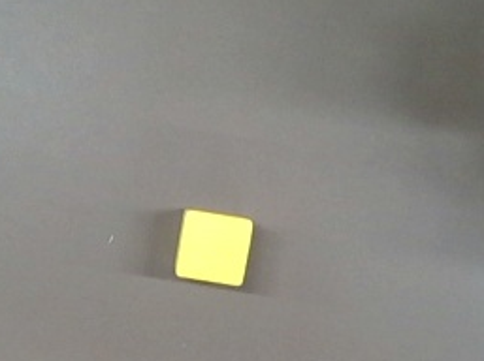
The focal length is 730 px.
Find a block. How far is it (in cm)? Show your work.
Position in the image: (217, 239)
Edge pixels: (180, 242), (247, 253)
Size in the image = √((247 - 180)² + (253 - 242)²) = 68 px
Real size ≈ 4.9 cm
Depth = focal length · real size / size in the image = 730 · 4.9 / 68 = 52.6 cm
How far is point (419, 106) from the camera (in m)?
0.565
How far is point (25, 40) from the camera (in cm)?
55.9
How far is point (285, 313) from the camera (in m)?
0.587
